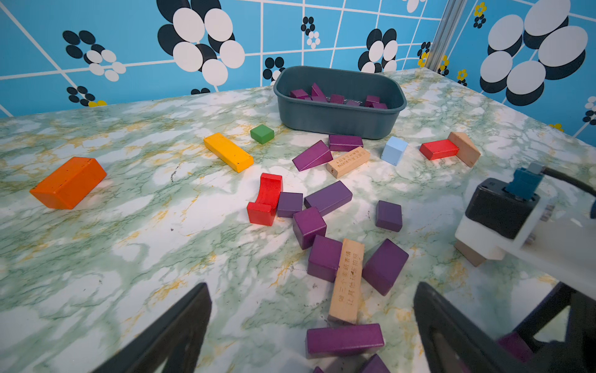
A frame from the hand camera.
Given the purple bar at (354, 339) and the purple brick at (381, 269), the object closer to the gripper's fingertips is the purple bar.
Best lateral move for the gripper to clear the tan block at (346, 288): left.
